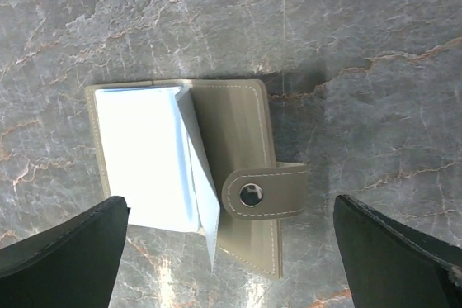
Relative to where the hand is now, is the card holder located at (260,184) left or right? right
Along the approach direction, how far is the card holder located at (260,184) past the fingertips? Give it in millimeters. 8
